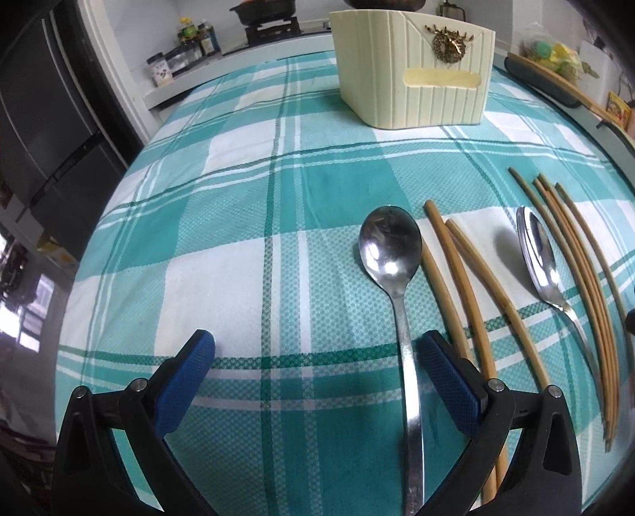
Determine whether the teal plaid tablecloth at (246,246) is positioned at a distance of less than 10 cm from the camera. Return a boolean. false
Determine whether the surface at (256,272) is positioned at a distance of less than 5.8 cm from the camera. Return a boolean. false
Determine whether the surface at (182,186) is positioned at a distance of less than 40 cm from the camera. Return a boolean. true
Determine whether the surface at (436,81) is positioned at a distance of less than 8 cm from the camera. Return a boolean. false
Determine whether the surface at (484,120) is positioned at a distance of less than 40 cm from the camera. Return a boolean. true
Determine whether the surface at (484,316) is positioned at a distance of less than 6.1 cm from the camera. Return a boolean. false
